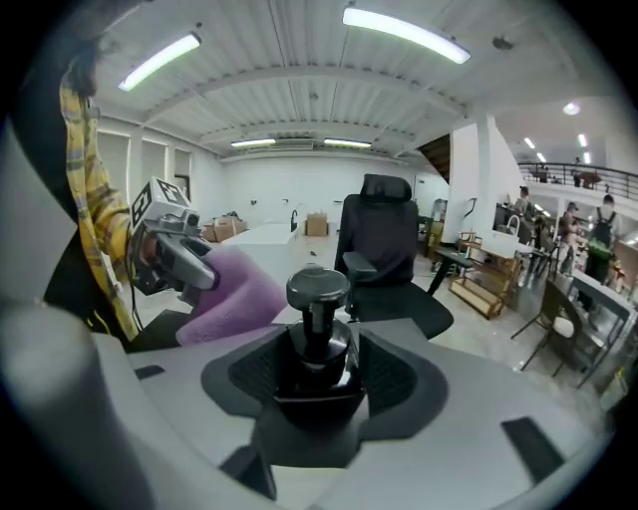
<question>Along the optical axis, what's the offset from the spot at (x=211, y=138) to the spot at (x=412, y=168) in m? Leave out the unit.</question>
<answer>1.67</answer>
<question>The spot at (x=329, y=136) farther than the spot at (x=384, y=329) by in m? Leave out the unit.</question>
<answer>3.29</answer>
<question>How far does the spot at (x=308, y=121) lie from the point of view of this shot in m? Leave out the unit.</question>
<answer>2.79</answer>
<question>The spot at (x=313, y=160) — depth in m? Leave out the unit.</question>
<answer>4.49</answer>
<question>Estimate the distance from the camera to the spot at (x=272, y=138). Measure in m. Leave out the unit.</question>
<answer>3.21</answer>
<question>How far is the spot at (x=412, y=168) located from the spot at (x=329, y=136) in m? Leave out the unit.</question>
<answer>3.14</answer>
